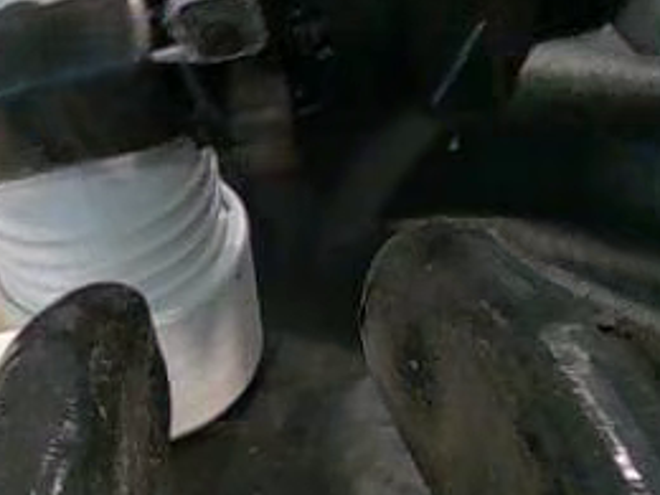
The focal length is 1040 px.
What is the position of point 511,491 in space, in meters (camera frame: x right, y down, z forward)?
(0.012, 0.017, 0.075)

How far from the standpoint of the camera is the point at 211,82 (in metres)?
0.136

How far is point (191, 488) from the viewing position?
19.4 cm

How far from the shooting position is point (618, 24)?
0.496ft

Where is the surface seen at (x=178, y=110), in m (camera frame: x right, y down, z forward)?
(-0.021, -0.019, 0.139)

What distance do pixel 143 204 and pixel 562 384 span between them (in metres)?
0.100

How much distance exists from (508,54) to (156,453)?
77 millimetres

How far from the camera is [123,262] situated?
0.164 meters

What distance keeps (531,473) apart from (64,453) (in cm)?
3.1

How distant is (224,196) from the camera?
0.186 meters

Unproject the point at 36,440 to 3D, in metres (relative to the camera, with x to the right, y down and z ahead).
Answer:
(-0.019, 0.013, 0.067)

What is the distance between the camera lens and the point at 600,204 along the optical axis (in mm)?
236

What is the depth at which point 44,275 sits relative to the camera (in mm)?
166

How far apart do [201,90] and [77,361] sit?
0.224ft

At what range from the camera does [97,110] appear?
13.4 centimetres

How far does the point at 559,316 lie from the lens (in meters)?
0.078
